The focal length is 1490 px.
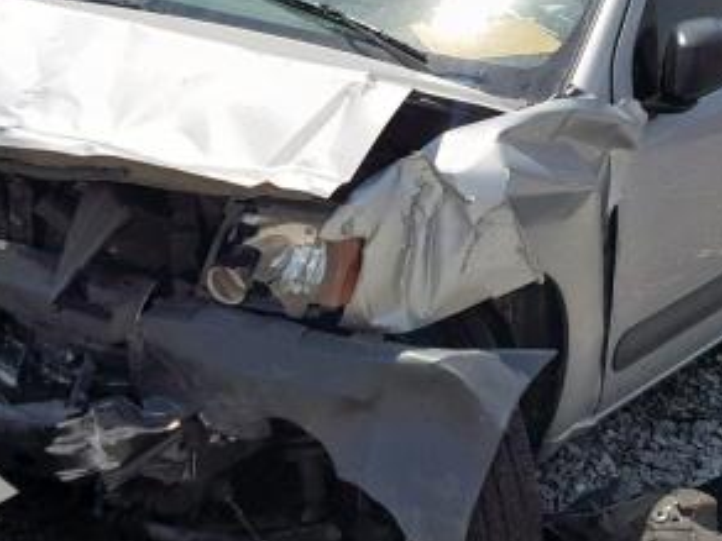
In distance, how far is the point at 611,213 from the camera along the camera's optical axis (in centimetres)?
367

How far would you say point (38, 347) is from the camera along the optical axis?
3545 mm

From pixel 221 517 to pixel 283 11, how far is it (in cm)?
137

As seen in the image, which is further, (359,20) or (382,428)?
(359,20)

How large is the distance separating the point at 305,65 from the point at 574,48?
0.72m

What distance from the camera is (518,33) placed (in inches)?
148

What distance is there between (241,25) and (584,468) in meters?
1.68

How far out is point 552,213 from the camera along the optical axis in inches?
135

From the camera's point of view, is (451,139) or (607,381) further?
(607,381)

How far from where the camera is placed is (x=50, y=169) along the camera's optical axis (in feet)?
11.1

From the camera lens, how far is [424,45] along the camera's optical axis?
3778 mm

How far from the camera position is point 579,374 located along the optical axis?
371 centimetres

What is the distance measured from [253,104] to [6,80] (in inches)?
26.7

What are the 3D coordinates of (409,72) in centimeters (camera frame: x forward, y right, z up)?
(356, 12, 47)

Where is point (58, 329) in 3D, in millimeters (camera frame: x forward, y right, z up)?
(3429, -694, -135)

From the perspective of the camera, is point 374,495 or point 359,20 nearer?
point 374,495

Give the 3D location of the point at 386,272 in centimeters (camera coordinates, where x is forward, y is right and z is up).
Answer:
(308, 5, 0)

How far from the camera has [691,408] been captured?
504cm

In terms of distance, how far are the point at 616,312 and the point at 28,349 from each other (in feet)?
4.81

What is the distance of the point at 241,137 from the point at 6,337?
93 centimetres

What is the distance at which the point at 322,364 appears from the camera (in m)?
3.08
